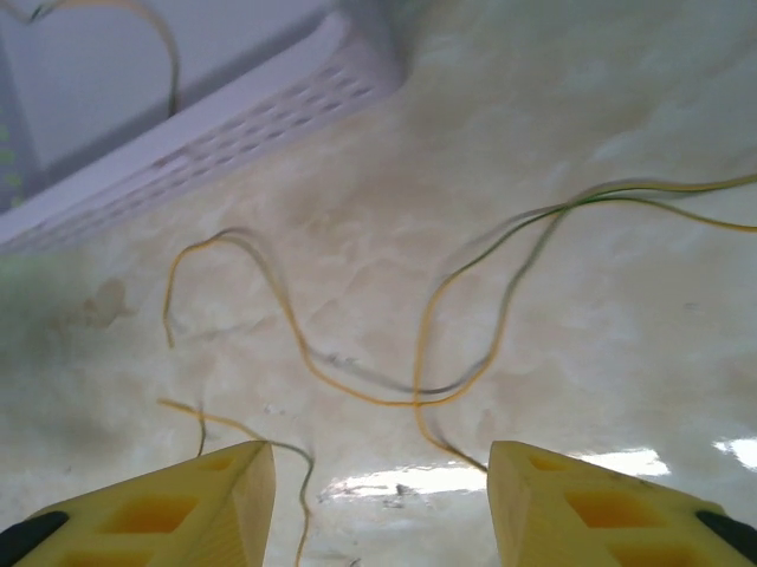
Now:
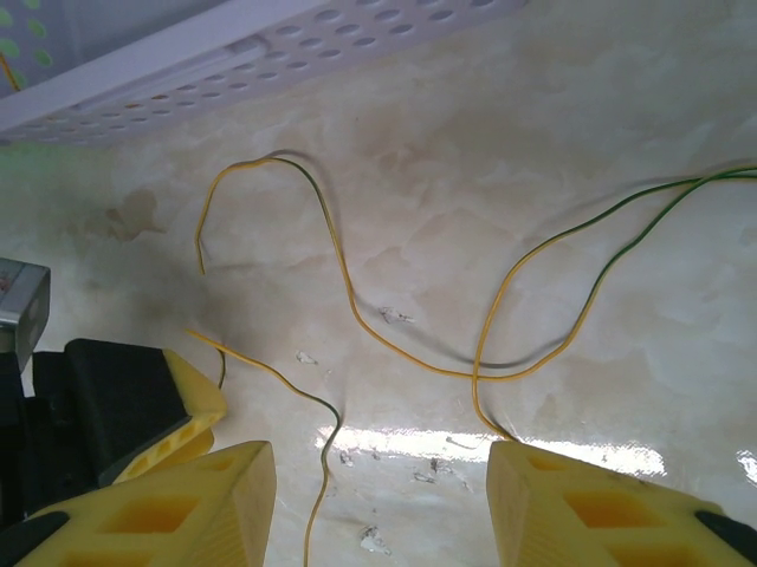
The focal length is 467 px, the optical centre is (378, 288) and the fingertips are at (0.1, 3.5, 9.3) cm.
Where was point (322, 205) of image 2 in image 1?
[265, 273]
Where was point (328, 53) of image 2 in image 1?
[248, 147]
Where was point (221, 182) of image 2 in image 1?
[180, 263]
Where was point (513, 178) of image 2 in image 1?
[419, 227]
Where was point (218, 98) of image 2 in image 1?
[166, 194]
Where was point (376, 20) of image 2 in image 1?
[278, 119]
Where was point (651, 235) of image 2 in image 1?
[539, 258]
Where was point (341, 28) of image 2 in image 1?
[250, 130]
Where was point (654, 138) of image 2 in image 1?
[524, 179]
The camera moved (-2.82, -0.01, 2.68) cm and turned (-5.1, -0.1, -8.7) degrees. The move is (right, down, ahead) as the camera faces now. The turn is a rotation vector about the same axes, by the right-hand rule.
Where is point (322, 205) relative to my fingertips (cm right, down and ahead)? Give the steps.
Match in image 1: (265, 273)
Lens distortion: small
Corrected for the turn = (265, 273) rotated by (5.1, 0.1, 8.7) degrees = (272, 214)
Disparity in x = 272 − 322 = -50 px
Pixels from centre = 272 − 378 = -106 px
Depth = (focal length × move right − pixels from centre × move ahead) ÷ disparity = (467 × (-2.82) − (-106) × 2.68) ÷ (-50) = (-1316.94 − (-284.08)) ÷ (-50) = -1032.86 ÷ (-50) = 20.7 cm
Right of the camera = (x − centre x) × depth ÷ focal length = (322 − 378) × 20.7 ÷ 467 = -2.5 cm
Down from the camera = (y − centre y) × depth ÷ focal length = (205 − 288) × 20.7 ÷ 467 = -3.7 cm
Offset = (right, down, depth) − fingertips = (-2.5, -3.7, 20.7) − (0.1, 3.5, 9.3) = (-2.6, -7.2, 11.4) cm
Between the fingers? no
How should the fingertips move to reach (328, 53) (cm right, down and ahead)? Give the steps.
Match in image 1: (248, 147)
Lens distortion: small
Corrected for the turn = (248, 147) rotated by (5.1, 0.1, 8.7) degrees = (271, 82)
Disparity in x = 271 − 328 = -57 px
Pixels from centre = 271 − 378 = -107 px
Depth = (focal length × move right − pixels from centre × move ahead) ÷ disparity = (467 × (-2.82) − (-107) × 2.68) ÷ (-57) = (-1316.94 − (-286.76)) ÷ (-57) = -1030.18 ÷ (-57) = 18.1 cm
Right of the camera = (x − centre x) × depth ÷ focal length = (328 − 378) × 18.1 ÷ 467 = -1.9 cm
Down from the camera = (y − centre y) × depth ÷ focal length = (53 − 288) × 18.1 ÷ 467 = -9.1 cm
Offset = (right, down, depth) − fingertips = (-1.9, -9.1, 18.1) − (0.1, 3.5, 9.3) = (-2.0, -12.6, 8.8) cm
Between the fingers? no
